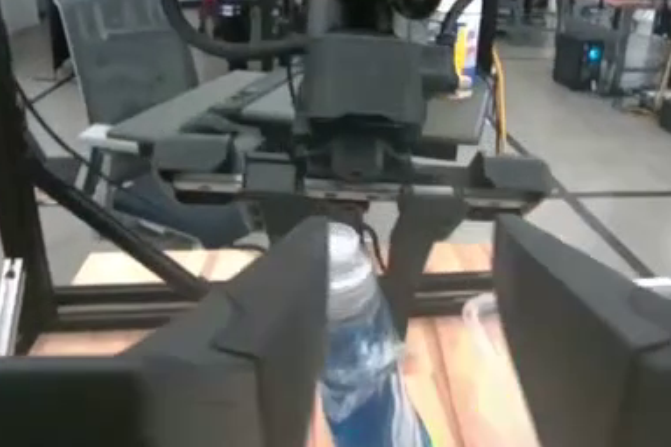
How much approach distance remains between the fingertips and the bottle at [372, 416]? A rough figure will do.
About 0.09 metres.
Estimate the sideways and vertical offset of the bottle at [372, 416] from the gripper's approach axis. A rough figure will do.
Left by 0.01 metres, down by 0.14 metres.
